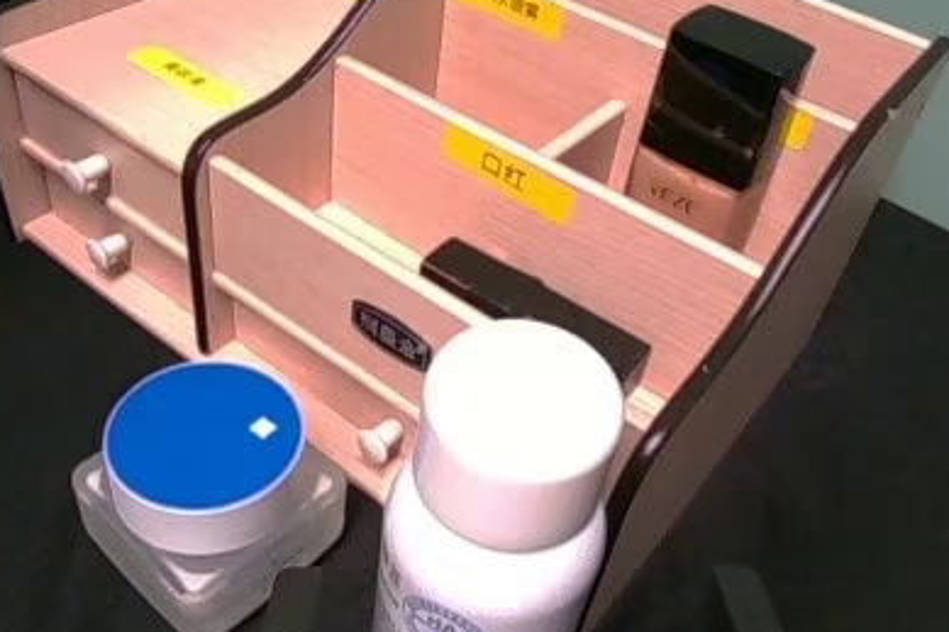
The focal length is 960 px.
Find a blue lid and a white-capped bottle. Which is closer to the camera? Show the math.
Blue lid: at (203, 435), depth ≈ 25.9 cm
White-capped bottle: at (491, 540), depth ≈ 16.5 cm
Comparison: 16.5 < 25.9
Closer: white-capped bottle
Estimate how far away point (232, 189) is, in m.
0.294
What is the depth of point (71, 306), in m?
0.363
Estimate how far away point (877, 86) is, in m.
0.326
